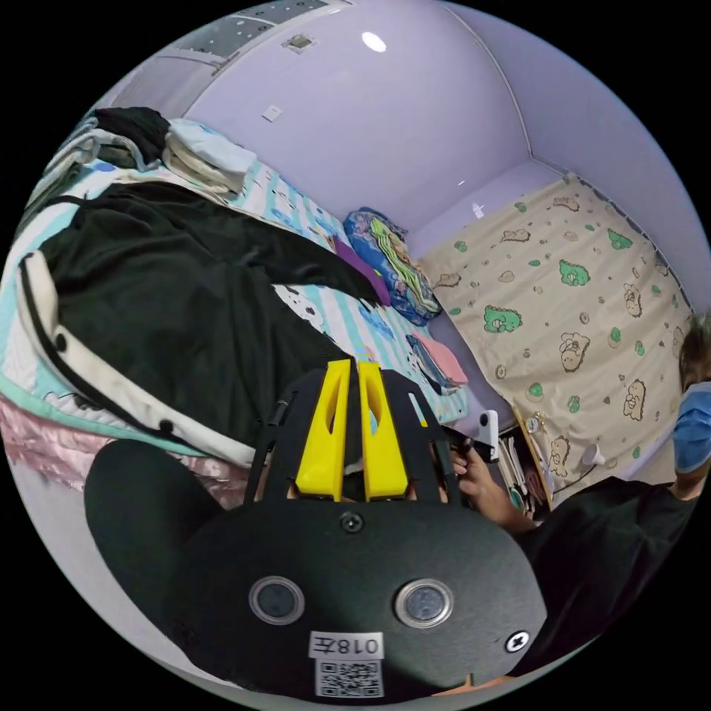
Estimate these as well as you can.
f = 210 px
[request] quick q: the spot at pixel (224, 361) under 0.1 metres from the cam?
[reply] No
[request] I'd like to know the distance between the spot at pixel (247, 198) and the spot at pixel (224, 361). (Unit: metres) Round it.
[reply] 0.82
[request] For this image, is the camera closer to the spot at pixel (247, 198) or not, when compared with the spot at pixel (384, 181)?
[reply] Yes
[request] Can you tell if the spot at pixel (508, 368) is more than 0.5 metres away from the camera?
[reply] Yes
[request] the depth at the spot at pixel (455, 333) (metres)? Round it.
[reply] 1.70
